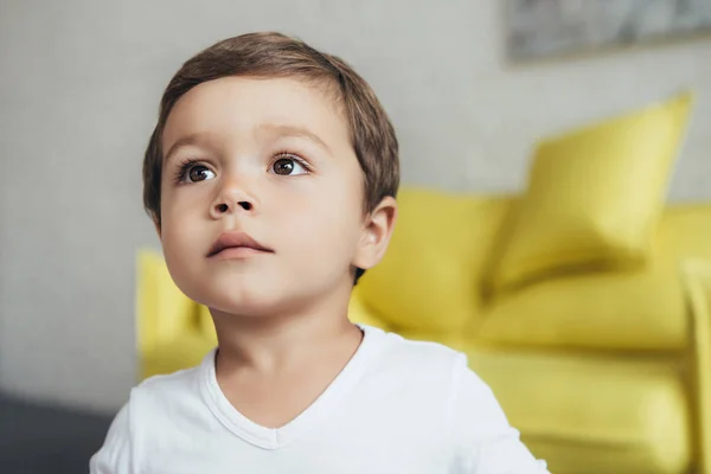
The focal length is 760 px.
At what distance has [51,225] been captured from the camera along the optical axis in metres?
3.44

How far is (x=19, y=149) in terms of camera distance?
352cm

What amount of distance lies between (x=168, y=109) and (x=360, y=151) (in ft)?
0.53

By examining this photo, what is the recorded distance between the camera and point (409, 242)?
204 centimetres

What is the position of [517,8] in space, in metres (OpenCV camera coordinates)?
(0.52, -0.73, 2.43)

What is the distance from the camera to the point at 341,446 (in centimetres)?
56

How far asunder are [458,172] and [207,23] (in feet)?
3.86

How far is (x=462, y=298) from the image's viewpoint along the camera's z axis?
1947 millimetres

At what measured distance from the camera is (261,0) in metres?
2.77

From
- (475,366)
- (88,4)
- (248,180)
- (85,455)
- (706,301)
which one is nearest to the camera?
(248,180)

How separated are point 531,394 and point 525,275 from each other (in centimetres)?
56

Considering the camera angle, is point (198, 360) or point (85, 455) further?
point (85, 455)

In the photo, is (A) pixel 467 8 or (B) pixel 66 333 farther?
(B) pixel 66 333

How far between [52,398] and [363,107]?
3.19 metres

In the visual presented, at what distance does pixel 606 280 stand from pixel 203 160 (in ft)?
4.11

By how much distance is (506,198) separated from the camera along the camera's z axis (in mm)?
2094

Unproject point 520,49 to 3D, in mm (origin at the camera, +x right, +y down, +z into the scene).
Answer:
(523, -595, 2412)

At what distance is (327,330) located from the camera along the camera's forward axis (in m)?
0.62

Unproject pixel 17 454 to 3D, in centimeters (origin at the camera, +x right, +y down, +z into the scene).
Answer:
(-103, 66, 231)

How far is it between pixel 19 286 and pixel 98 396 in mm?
724

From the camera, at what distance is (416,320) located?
1.97 metres

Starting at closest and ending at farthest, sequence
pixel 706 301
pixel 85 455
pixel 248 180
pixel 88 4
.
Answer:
pixel 248 180 → pixel 706 301 → pixel 85 455 → pixel 88 4

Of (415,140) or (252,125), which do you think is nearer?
(252,125)
